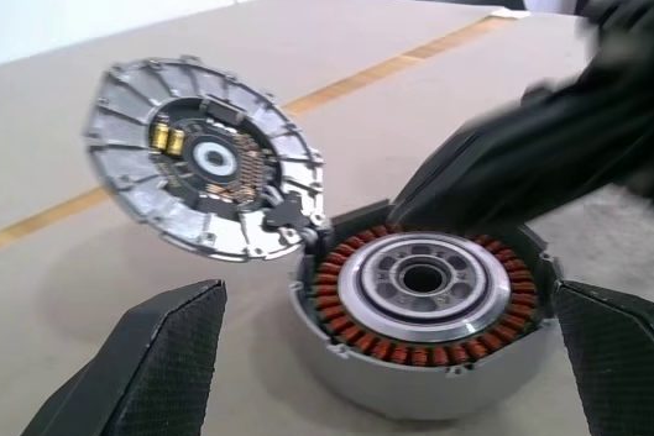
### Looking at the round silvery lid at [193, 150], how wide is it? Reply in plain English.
The real width of the round silvery lid at [193, 150] is roughly 8.9 centimetres.

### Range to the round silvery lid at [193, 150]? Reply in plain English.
The camera is separated from the round silvery lid at [193, 150] by 18.3 centimetres.

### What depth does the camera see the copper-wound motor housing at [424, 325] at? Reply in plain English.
The copper-wound motor housing at [424, 325] sits 15.1 centimetres from the camera.

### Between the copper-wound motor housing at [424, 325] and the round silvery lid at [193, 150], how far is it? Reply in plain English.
The segment joining the round silvery lid at [193, 150] and the copper-wound motor housing at [424, 325] has a length of 10.8 centimetres.

